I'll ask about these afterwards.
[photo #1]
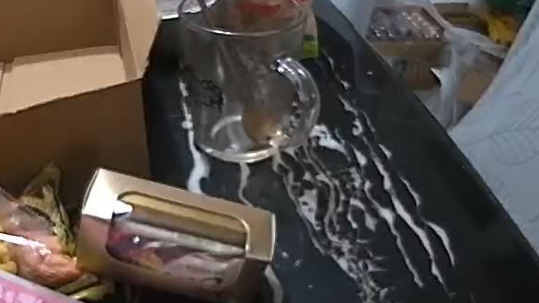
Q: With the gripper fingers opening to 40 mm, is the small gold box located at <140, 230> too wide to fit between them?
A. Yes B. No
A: A
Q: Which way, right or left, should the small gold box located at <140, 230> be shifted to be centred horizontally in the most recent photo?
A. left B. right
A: B
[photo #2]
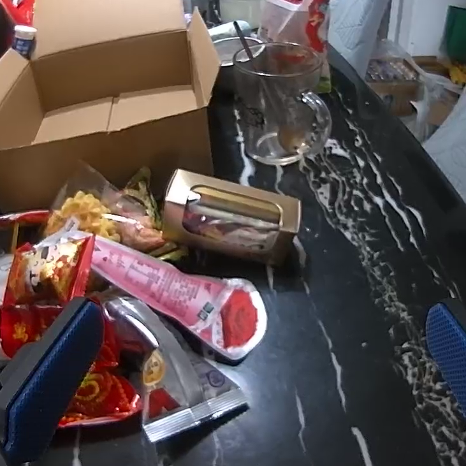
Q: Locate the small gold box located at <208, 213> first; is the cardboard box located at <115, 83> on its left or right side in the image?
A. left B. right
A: A
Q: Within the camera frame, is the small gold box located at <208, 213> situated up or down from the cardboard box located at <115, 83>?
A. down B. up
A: A
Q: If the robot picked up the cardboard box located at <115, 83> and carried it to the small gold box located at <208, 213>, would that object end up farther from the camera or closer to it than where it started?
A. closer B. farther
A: A
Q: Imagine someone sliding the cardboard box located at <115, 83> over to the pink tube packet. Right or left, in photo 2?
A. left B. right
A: B
